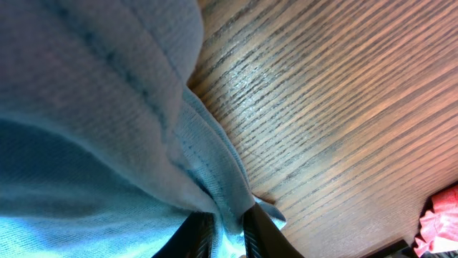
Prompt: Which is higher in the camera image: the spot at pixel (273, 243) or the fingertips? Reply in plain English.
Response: The fingertips are higher in the camera image.

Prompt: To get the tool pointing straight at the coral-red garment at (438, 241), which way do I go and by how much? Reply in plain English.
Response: In the plane normal to the approach direction, the tool must move to align with the coral-red garment by 8.2 inches right and 4.9 inches down.

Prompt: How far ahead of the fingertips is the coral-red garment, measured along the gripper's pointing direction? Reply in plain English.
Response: To be level with the coral-red garment, the gripper must still advance 3.6 inches.

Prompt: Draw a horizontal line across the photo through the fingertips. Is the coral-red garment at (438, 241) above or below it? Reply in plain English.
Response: In the photo, the coral-red garment at (438, 241) is below the fingertips.

